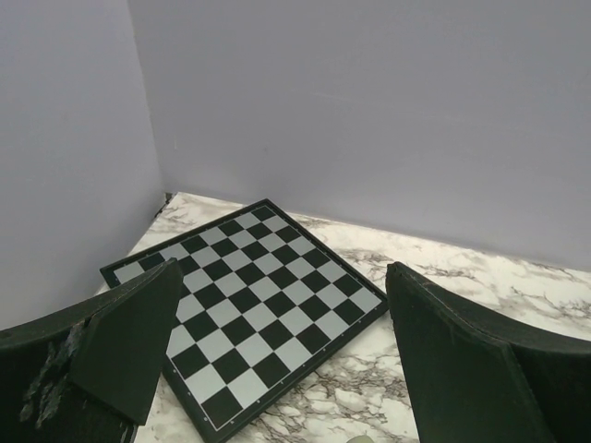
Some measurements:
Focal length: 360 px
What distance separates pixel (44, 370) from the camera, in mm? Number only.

69

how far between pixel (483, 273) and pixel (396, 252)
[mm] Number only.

155

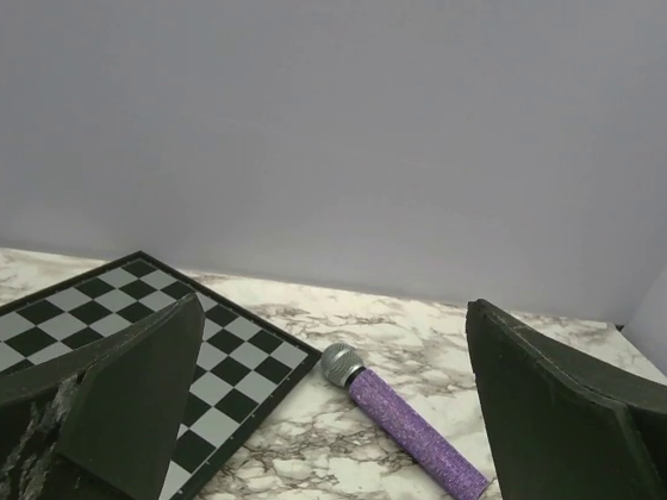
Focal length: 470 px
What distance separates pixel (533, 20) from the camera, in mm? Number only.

622

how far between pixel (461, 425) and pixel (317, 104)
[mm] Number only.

464

